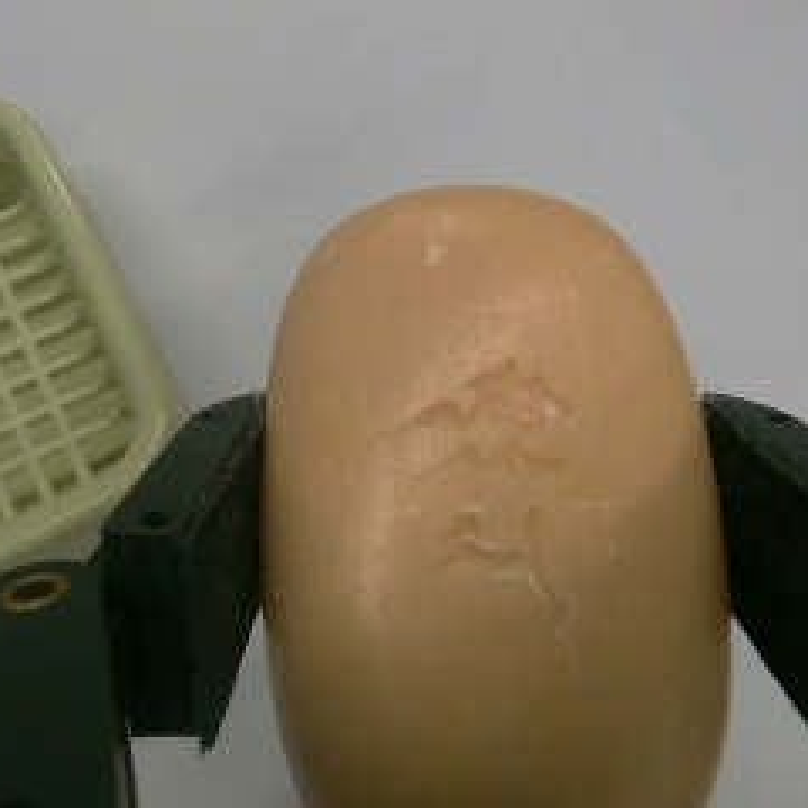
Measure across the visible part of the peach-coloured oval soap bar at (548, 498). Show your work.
True size: about 5.3 cm
Edge pixels: (264, 498), (715, 498)
Apparent size = 715 - 264 = 451 px
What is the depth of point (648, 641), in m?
0.08
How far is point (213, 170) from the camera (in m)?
0.22
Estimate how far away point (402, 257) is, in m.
0.09
